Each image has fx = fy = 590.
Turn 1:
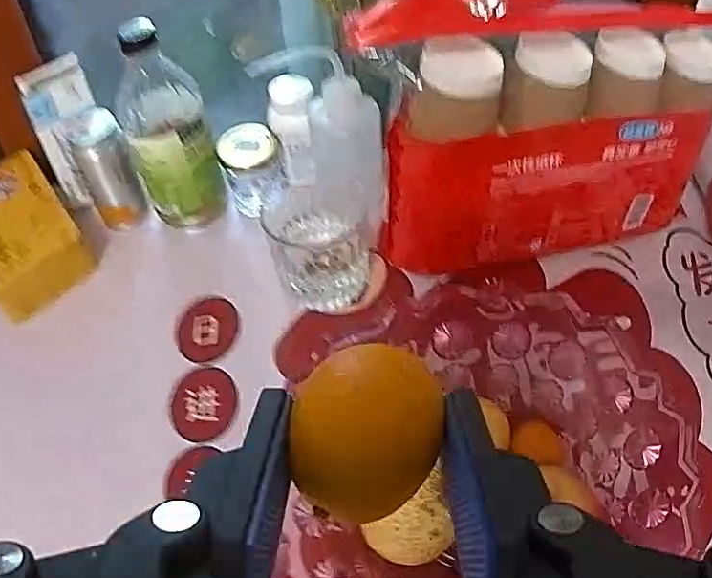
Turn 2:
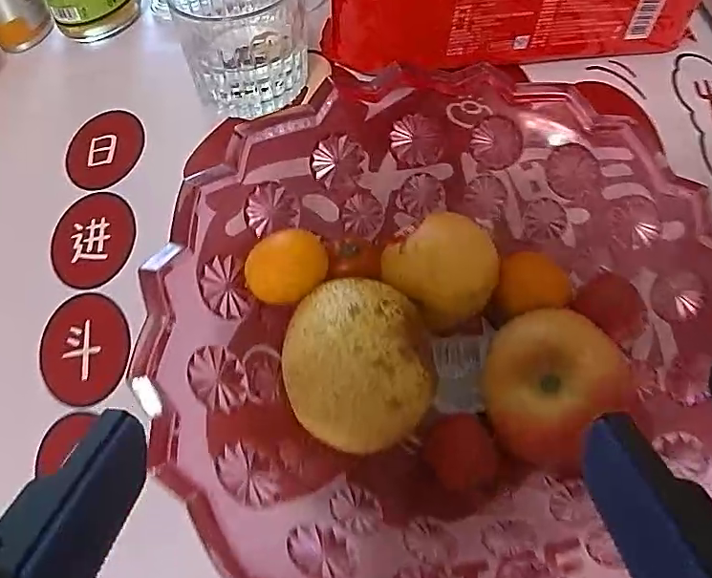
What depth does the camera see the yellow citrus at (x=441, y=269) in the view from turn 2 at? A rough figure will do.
10 inches

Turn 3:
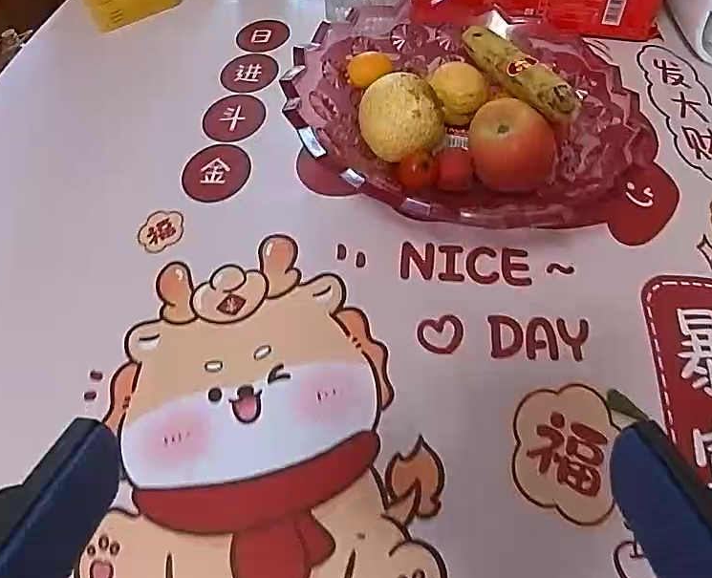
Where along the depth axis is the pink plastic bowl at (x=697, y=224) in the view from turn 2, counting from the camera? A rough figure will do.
10 inches

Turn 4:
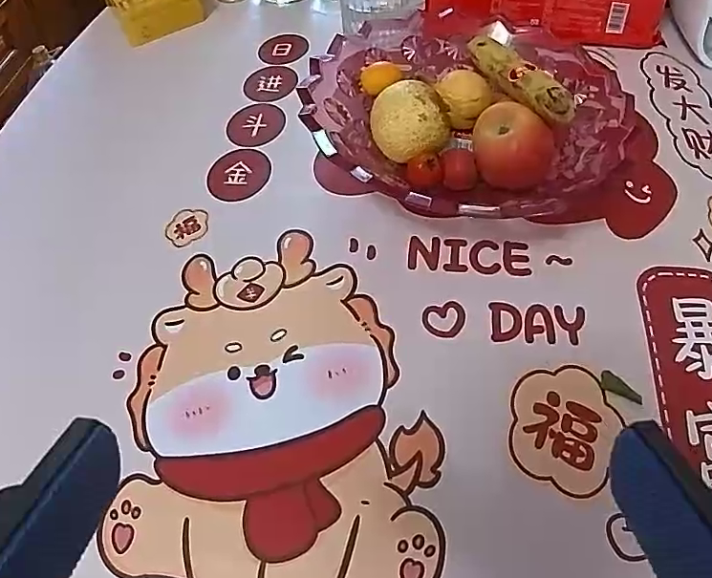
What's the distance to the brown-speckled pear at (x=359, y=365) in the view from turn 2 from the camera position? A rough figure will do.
8 inches

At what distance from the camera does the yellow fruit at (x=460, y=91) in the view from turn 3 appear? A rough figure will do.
17 inches

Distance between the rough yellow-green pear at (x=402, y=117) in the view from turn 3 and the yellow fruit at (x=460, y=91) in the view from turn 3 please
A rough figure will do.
3 inches

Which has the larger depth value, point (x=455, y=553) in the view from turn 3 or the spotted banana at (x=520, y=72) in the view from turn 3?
the spotted banana at (x=520, y=72) in the view from turn 3

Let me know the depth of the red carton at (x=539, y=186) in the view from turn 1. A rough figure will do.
16 inches

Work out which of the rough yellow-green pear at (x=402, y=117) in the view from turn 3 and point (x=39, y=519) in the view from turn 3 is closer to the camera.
point (x=39, y=519) in the view from turn 3

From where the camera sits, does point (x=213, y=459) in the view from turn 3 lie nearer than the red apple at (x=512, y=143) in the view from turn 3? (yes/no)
yes

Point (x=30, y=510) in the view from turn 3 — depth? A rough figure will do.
3 inches

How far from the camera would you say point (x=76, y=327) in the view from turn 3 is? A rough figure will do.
14 inches

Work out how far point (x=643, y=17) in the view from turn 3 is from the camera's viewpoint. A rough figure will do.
21 inches

